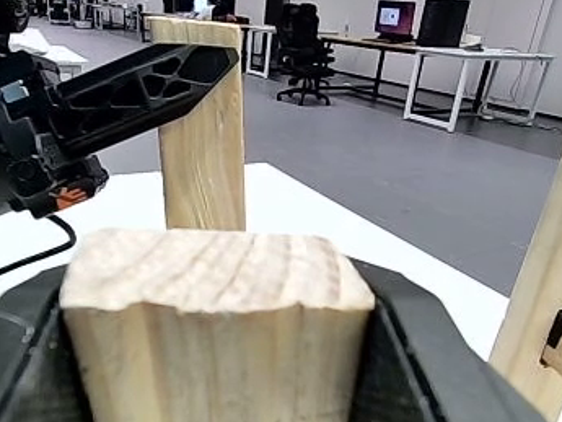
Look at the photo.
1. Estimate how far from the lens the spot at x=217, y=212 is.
22 cm
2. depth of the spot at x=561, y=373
22 cm
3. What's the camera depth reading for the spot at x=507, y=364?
24 cm
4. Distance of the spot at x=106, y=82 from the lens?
19 cm
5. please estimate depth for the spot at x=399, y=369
6 cm
